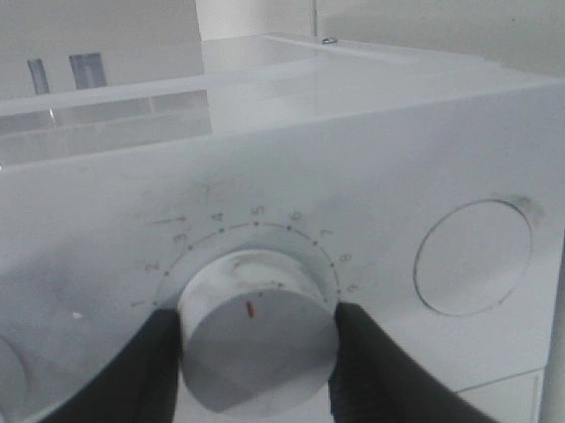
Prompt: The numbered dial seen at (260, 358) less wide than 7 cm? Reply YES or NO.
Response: YES

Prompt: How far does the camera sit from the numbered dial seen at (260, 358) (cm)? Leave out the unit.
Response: 11

